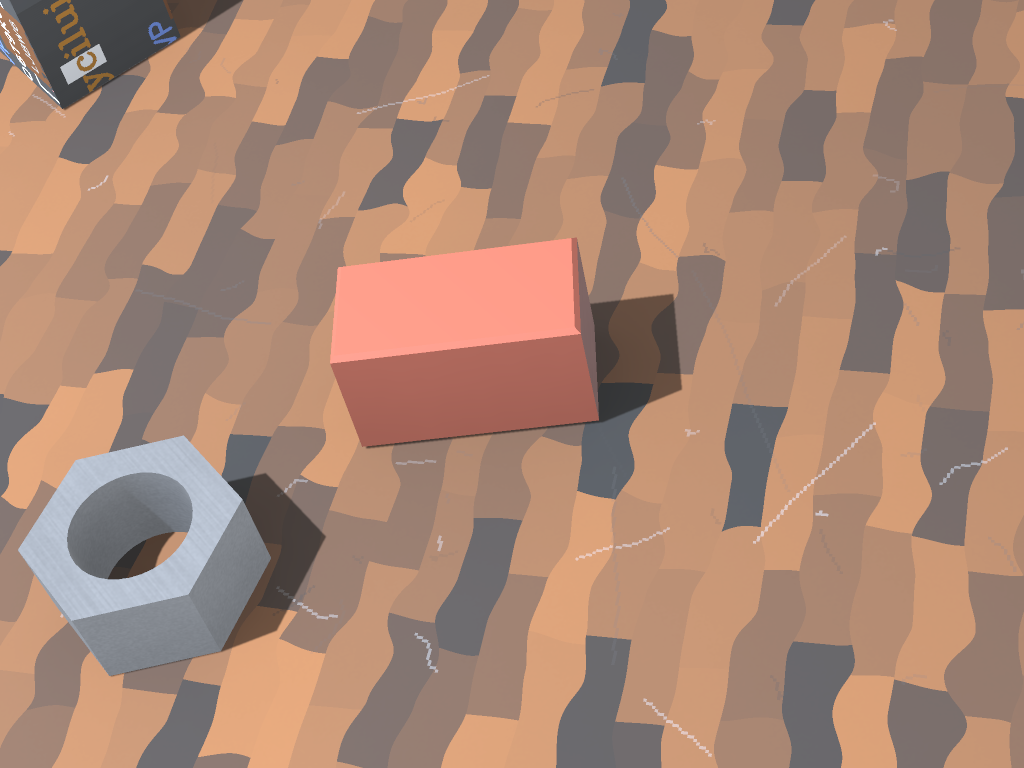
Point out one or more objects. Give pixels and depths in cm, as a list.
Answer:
- nut (127,516): 34.6 cm

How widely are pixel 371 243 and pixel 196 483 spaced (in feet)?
0.286

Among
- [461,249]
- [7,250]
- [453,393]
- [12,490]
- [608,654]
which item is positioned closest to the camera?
[608,654]

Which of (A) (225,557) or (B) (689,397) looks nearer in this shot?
(A) (225,557)

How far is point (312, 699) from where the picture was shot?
1.054ft

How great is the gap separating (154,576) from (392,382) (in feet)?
0.196

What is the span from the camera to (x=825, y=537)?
0.325 meters

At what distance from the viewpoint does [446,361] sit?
337mm

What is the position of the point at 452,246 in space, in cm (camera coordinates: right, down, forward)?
(-1.4, -3.1, 39.2)

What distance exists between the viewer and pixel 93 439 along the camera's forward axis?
14.67 inches

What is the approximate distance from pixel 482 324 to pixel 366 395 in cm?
2.9

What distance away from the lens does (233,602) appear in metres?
0.333

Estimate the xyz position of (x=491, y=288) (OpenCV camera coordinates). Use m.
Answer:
(-0.004, -0.019, 0.341)

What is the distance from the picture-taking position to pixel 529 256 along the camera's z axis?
0.345 m

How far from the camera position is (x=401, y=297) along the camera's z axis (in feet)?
1.128

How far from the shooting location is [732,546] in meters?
0.327

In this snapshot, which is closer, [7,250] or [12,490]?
[12,490]
